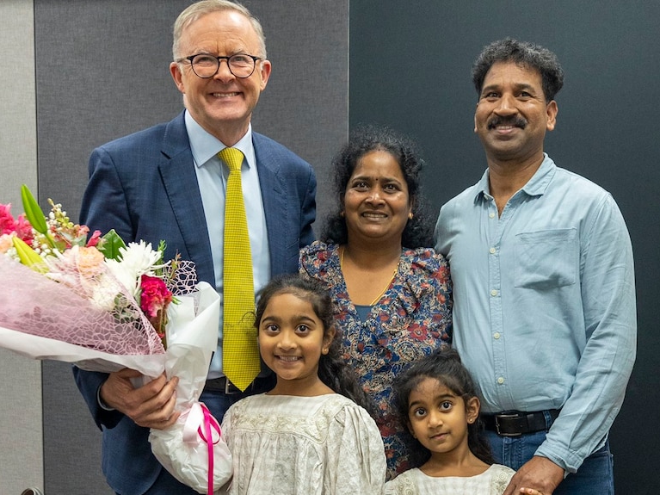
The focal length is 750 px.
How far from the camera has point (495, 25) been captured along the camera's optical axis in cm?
304

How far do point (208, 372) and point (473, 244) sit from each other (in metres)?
0.87

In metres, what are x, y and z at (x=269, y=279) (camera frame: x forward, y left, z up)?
(2.27, 0.18, -0.10)

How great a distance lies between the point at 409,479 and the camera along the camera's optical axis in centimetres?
216

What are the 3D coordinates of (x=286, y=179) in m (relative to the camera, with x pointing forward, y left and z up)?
(2.39, 0.14, 0.22)

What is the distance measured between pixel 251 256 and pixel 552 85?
104 cm

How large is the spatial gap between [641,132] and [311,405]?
5.84ft

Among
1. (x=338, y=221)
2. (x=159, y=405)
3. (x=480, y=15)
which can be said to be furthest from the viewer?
(x=480, y=15)

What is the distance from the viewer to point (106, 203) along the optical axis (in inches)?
82.3

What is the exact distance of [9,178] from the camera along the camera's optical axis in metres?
3.47

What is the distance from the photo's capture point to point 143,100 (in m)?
3.38

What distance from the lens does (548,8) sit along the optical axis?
9.83 feet

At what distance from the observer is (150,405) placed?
189cm

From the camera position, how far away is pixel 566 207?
2.18 meters

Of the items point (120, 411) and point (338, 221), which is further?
point (338, 221)

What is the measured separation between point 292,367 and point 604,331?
87 centimetres

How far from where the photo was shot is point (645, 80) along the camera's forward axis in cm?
295

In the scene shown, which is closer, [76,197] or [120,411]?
[120,411]

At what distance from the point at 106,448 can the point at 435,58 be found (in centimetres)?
197

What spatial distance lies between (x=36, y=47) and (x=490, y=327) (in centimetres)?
247

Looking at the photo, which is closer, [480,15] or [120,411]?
[120,411]

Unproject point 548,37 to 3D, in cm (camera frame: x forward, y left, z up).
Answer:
(300, -87, 83)

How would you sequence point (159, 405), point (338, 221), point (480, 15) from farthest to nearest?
point (480, 15) → point (338, 221) → point (159, 405)
